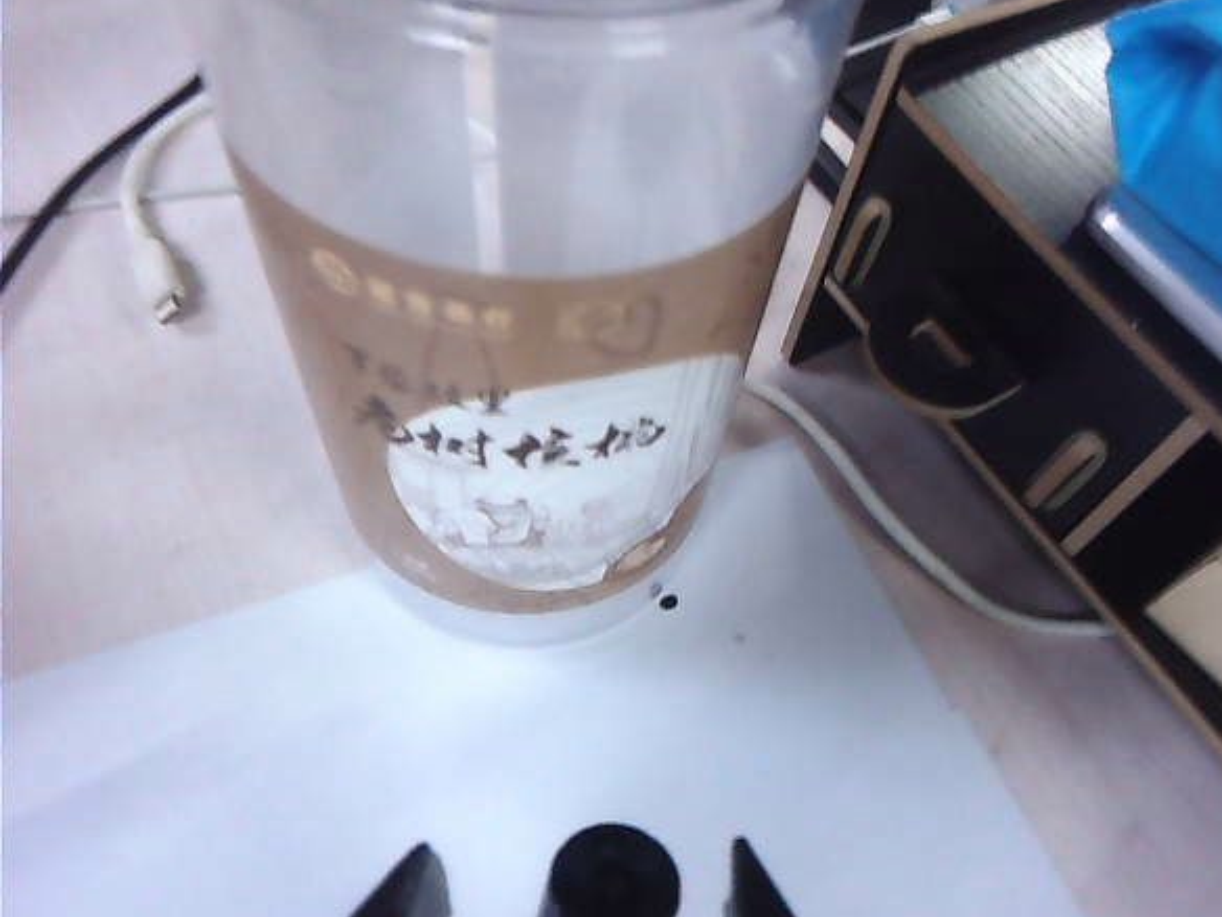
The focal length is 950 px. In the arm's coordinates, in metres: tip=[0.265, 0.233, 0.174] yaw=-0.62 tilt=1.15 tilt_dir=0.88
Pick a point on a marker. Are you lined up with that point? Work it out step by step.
Marker: at (603, 905)
Where the gripper would land if lowered vertically: (585, 876)
Offset right in the picture ≈ 0.002 m
Offset up in the picture ≈ -0.003 m
Picture right, in the arm's axes = (cos(yaw), sin(yaw)) = (cos(-0.62), sin(-0.62)) = (0.814, -0.581)
Picture up, in the arm's axes = (-sin(yaw), cos(yaw)) = (0.581, 0.814)
Move = offset right * picture right + offset up * picture up = 0.002 * (0.814, -0.581) + (-0.003) * (0.581, 0.814) = (0.000, -0.004) m
New position = tip + move = (0.265, 0.233) + (0.000, -0.004) = (0.265, 0.229) m
Distance to move = sqrt(0.000^2 + (-0.004)^2) = 0.004 m
Lined up (within 0.02 m)? 0.004 < 0.02, so yes
